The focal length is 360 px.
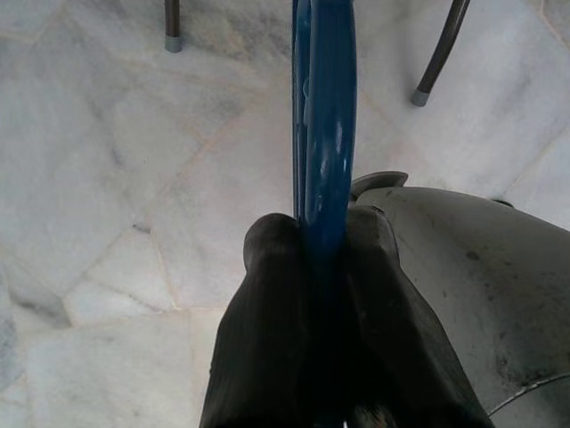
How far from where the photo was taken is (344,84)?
0.224ft

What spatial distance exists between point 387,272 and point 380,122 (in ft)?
1.818

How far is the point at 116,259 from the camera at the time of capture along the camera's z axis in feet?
2.066

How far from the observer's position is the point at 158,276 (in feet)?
2.075

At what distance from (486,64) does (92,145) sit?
25.68 inches

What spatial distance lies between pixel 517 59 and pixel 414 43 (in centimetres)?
16.7

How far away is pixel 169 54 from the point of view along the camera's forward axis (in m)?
0.574

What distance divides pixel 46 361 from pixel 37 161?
36.5 cm

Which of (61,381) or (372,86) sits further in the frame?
(61,381)

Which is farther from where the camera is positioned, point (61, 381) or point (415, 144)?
point (61, 381)

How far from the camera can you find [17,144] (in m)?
0.602

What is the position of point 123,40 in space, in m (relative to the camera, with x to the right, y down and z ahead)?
(-0.261, -0.277, 0.574)

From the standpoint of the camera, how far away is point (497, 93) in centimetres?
57.5

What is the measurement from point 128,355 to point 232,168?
0.393 metres

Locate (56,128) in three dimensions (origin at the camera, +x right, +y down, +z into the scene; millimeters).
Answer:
(-382, -142, 597)

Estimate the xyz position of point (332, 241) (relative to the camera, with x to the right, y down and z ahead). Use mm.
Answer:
(9, 5, 72)

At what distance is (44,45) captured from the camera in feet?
1.897

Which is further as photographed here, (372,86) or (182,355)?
(182,355)

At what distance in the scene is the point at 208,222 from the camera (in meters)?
0.614

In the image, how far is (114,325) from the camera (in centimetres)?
65.0
